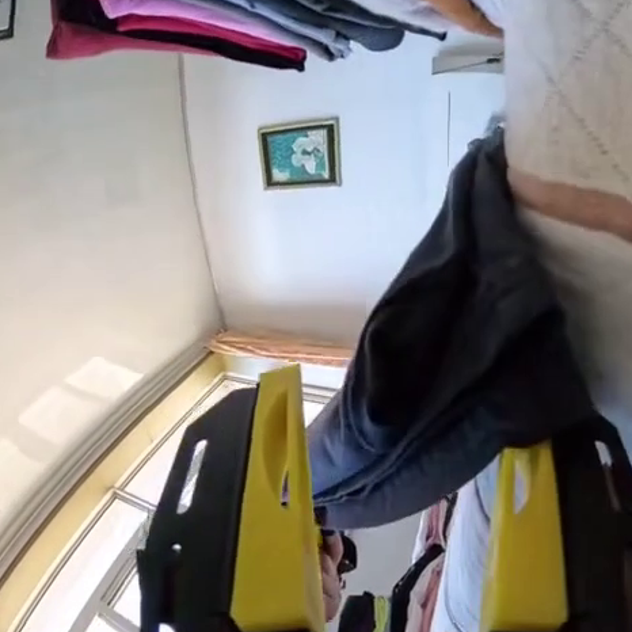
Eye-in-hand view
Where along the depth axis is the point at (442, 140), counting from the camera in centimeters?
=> 204 cm
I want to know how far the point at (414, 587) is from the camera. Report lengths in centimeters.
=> 60 cm
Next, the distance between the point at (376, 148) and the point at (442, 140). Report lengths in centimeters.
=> 41 cm
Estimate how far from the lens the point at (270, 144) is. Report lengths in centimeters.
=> 256 cm
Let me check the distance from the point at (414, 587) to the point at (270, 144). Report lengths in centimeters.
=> 265 cm
